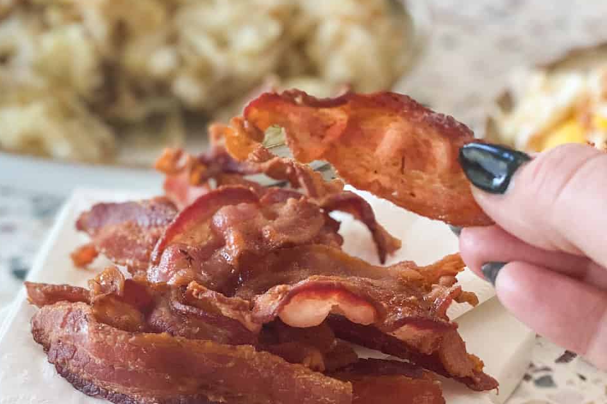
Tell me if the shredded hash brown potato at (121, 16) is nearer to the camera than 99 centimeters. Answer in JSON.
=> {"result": true}
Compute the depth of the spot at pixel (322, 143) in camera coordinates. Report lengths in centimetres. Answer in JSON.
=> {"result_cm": 40.8}
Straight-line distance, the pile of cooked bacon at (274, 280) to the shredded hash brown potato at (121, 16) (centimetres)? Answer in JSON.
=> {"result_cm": 22.2}
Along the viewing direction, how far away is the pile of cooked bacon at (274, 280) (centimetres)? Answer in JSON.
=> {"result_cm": 42.5}
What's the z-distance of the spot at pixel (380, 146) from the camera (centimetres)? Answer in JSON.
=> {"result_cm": 40.8}
